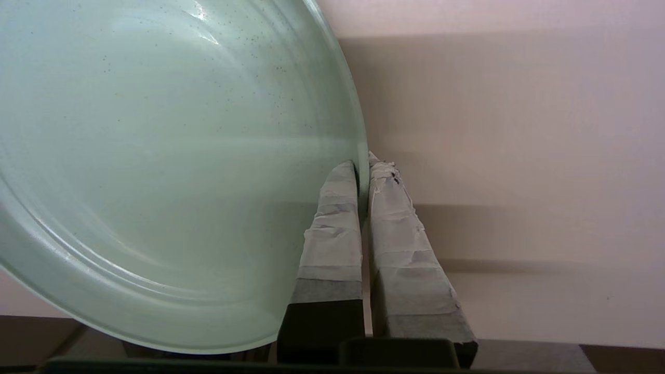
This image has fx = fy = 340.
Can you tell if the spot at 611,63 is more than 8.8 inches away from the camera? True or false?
false
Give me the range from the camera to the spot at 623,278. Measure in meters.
0.160
